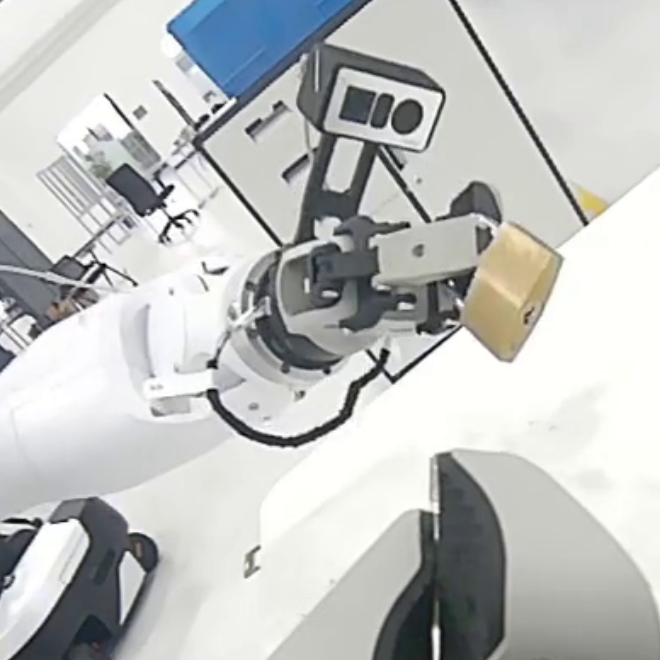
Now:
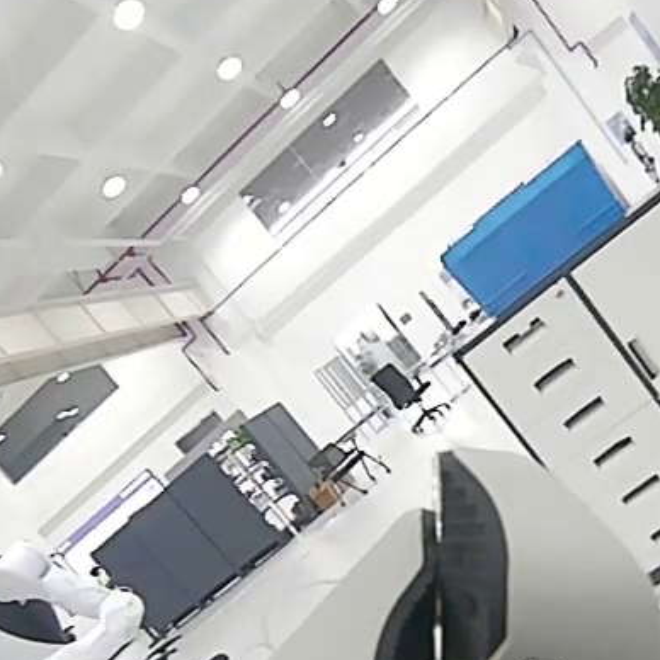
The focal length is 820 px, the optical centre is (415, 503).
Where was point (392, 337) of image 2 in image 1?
[125, 134]
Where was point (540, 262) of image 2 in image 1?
[279, 38]
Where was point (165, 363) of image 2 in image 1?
out of view
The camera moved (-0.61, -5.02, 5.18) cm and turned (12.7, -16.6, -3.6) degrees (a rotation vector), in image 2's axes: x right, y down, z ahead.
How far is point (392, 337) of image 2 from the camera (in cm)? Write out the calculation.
Same point in image 1: (125, 134)
Lens distortion: too large to triangulate
Estimated depth: about 683.9 cm
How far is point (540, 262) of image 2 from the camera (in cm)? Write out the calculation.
Same point in image 1: (279, 38)
Lens distortion: too large to triangulate
Estimated depth: about 224.5 cm
